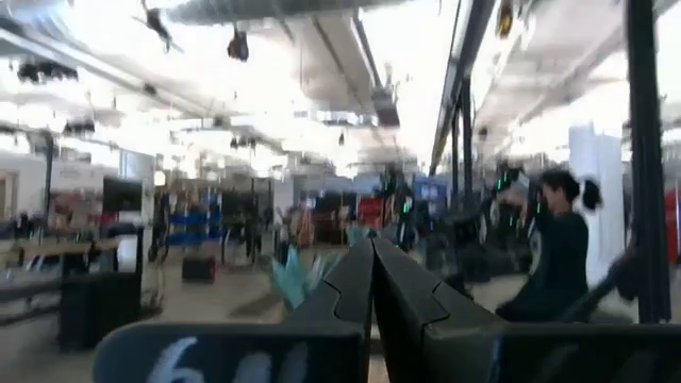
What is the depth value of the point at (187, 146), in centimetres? 549.7 centimetres
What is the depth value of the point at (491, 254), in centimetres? 57.0 centimetres
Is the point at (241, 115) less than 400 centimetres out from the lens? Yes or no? No
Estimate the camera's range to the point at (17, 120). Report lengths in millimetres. 4252 millimetres
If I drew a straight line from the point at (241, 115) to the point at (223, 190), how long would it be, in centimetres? 123.8 centimetres
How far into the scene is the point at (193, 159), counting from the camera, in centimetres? 550.7 centimetres
